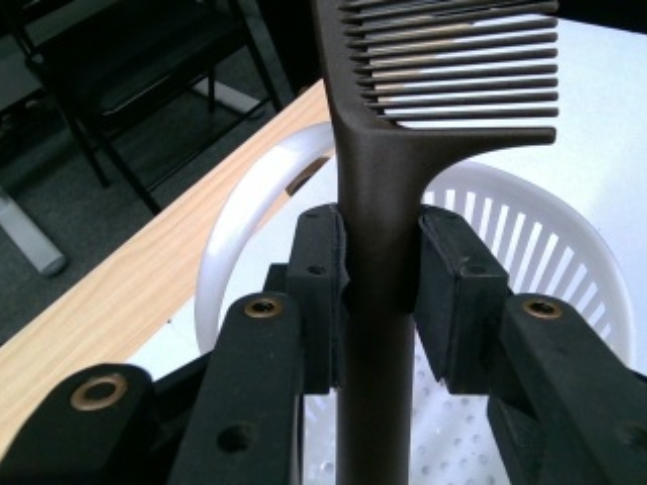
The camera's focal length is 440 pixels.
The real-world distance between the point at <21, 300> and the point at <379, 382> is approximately 1326 mm.
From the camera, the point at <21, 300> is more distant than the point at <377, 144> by 1070 mm.
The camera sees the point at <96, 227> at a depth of 1265 mm.
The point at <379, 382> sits 103 mm from the camera.
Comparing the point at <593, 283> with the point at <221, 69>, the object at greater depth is the point at <221, 69>.
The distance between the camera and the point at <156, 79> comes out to 913 mm.
